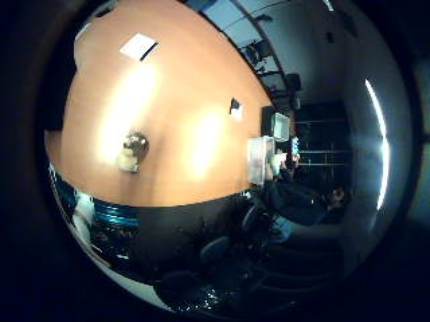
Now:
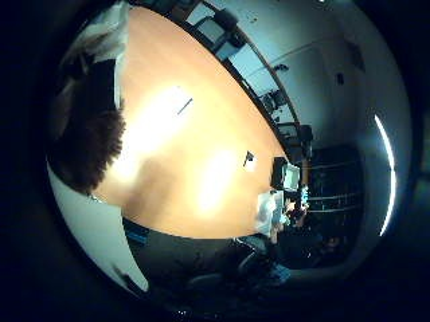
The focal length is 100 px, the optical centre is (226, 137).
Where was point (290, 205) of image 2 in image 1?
[282, 156]
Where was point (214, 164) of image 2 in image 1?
[193, 111]
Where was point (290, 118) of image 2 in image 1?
[276, 69]
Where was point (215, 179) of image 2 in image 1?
[198, 129]
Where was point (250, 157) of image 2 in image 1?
[236, 105]
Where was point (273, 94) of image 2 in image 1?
[256, 45]
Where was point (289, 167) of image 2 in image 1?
[278, 116]
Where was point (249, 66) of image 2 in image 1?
[227, 17]
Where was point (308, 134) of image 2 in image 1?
[296, 84]
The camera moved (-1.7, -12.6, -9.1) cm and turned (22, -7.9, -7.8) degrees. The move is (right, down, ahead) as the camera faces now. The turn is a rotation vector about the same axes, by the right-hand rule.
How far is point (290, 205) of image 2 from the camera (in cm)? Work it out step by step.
Same point in image 1: (282, 156)
Lens distortion: too large to triangulate
Depth ≈ 102.6 cm
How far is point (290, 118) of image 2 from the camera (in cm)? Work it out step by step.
Same point in image 1: (276, 69)
Lens distortion: too large to triangulate
Depth ≈ 287.8 cm
